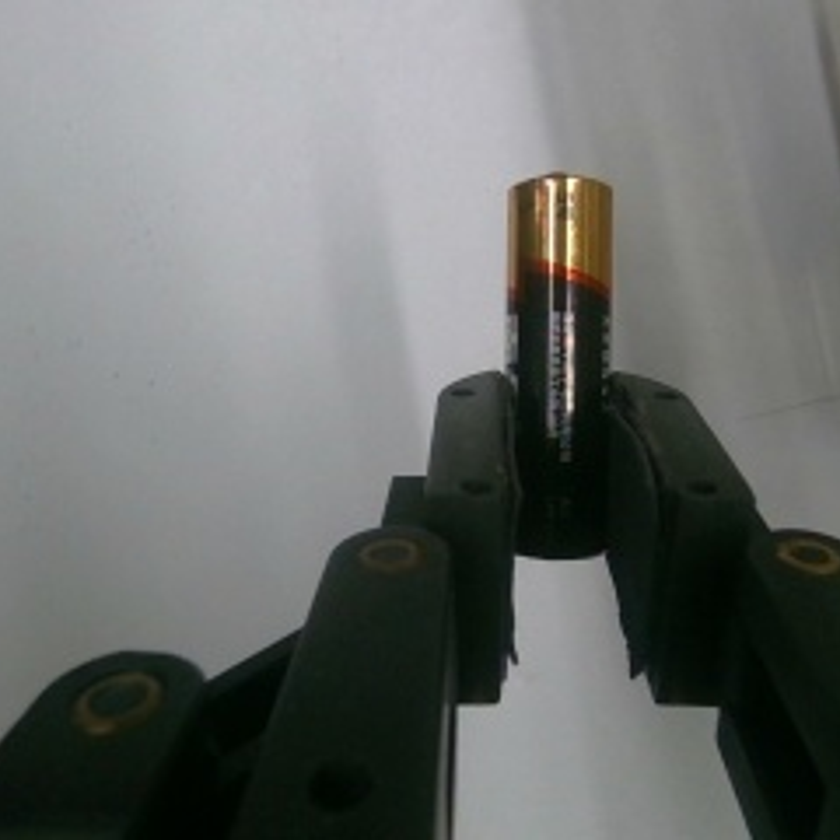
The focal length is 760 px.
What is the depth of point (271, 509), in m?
0.18
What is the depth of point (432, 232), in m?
0.18
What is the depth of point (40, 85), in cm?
17.5
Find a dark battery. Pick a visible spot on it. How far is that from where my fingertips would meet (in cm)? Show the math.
Where the fingertips would meet: at (555, 464), depth: about 11.2 cm
Dark battery: at (554, 201), depth: about 8.7 cm
Ahead = object depth - fingertip depth = 8.7 - 11.2 = -2.5 cm
Right of the fingertips: about -0.2 cm
Down from the fingertips: about -3.2 cm
Total distance = sqrt(ahead^2 + right^2 + down^2) = sqrt((-2.5)^2 + (-0.2)^2 + (-3.2)^2) = 4.1 cm
